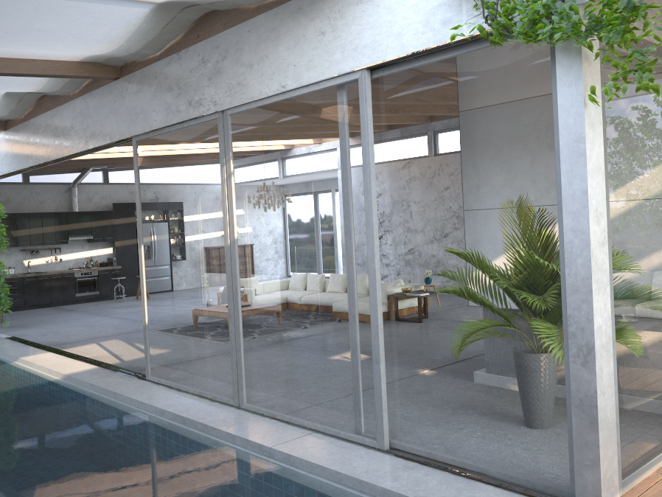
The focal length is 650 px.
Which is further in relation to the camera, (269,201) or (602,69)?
(269,201)

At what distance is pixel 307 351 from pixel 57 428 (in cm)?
249

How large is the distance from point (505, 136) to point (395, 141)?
2.90 feet

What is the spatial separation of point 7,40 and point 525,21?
15.1 ft

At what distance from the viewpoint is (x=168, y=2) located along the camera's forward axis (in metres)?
5.69

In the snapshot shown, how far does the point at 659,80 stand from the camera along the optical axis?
4.26 metres

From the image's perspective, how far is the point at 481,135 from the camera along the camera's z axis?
4029mm

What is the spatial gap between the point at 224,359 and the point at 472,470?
109 inches

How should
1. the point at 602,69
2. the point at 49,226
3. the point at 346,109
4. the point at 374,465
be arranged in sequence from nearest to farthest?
the point at 602,69 < the point at 374,465 < the point at 346,109 < the point at 49,226

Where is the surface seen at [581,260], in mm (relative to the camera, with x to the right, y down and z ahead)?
(1347, 65, 3506)

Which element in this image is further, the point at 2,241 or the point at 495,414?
the point at 2,241

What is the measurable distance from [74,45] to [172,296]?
2.64 meters

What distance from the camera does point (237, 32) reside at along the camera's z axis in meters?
5.69

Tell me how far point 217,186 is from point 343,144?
174 cm

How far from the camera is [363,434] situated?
487 cm

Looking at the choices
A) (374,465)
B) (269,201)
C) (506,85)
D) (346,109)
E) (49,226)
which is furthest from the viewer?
(49,226)

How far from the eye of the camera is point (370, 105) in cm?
463

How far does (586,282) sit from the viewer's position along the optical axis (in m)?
3.49

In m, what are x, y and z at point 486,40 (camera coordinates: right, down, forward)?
(0.95, -1.27, 3.95)

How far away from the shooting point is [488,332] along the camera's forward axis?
409 centimetres

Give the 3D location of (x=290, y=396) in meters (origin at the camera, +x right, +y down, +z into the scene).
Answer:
(-0.34, 1.23, 5.49)

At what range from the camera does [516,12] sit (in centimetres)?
354

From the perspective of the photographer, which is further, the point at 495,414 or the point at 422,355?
the point at 422,355
